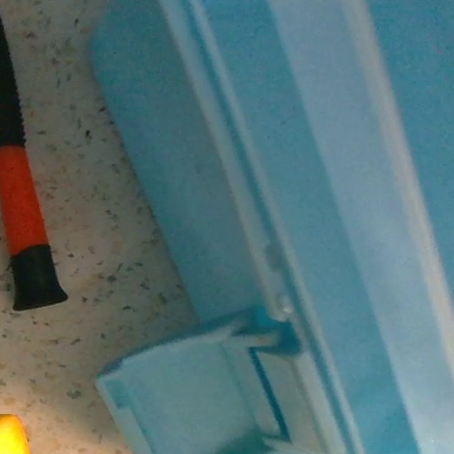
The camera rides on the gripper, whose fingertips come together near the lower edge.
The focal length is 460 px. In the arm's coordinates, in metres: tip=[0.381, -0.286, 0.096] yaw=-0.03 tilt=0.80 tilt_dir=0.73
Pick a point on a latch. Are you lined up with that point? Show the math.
Latch: pixel (211, 405)
Where the gripper would land if lowered straight down: (151, 398)
Error right in the image ≈ 0.017 m
Error up in the image ≈ -0.003 m
Image right, in the arm's axes = (cos(yaw), sin(yaw)) = (cos(-0.03), sin(-0.03)) = (1.000, -0.030)
Image up, in the arm's axes = (-sin(yaw), cos(yaw)) = (0.030, 1.000)
Move = error right × image right + error up × image up = 0.017 × (1.000, -0.030) + (-0.003) × (0.030, 1.000) = (0.017, -0.004) m
Target = tip + move = (0.381, -0.286) + (0.017, -0.004) = (0.398, -0.290) m
Length of the move = √(0.017² + (-0.004)²) = 0.017 m
Lined up (within 0.02 m)? 0.017 < 0.02, so yes
